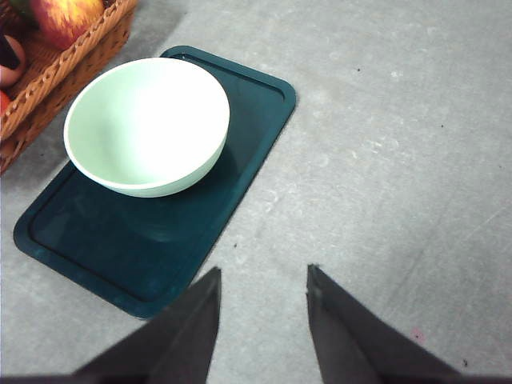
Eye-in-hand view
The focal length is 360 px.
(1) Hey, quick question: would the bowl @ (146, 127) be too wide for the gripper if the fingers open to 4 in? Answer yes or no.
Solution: Yes
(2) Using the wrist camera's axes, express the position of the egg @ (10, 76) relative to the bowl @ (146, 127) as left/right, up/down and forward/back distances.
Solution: 6.0 in to the left; 2.3 in up; 1.0 in forward
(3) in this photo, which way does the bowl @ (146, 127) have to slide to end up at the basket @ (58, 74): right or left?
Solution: Left
